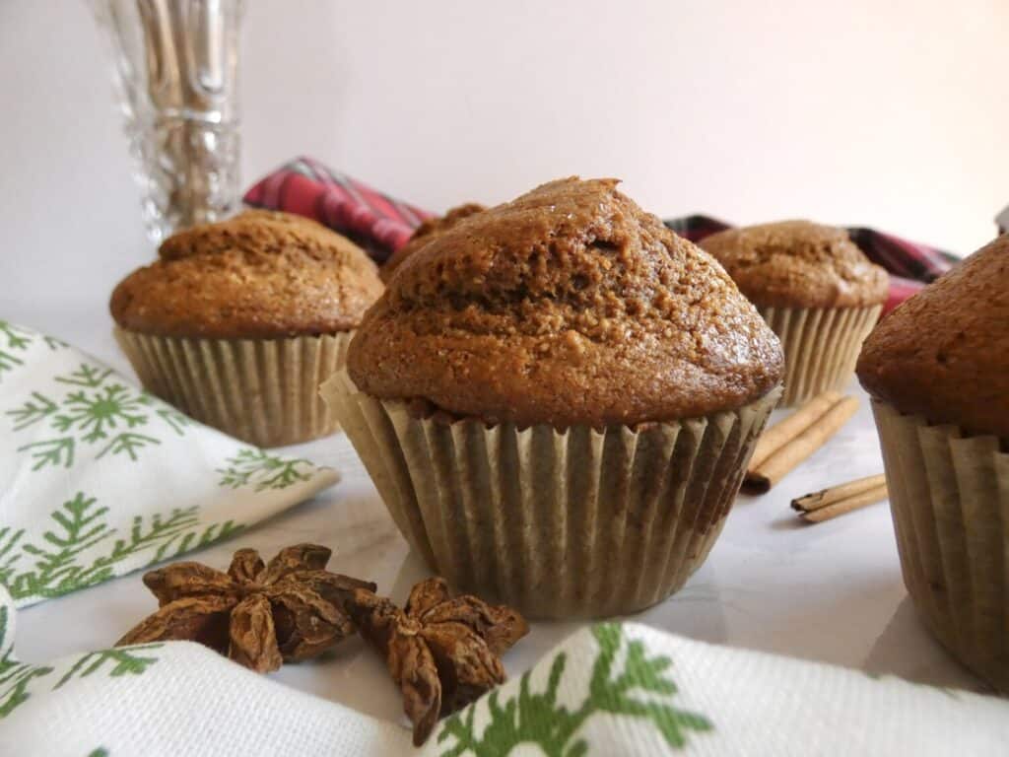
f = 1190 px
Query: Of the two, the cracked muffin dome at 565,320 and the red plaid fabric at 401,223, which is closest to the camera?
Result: The cracked muffin dome
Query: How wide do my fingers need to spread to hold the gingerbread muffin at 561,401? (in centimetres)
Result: Roughly 6.7 centimetres
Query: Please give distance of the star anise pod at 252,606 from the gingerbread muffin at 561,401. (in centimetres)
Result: Roughly 5.4 centimetres
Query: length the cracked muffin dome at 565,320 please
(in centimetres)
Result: Roughly 6.1 centimetres
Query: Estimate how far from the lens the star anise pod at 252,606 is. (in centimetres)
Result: Roughly 17.3 centimetres
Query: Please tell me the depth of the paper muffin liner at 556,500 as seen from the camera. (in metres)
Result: Roughly 0.182 metres
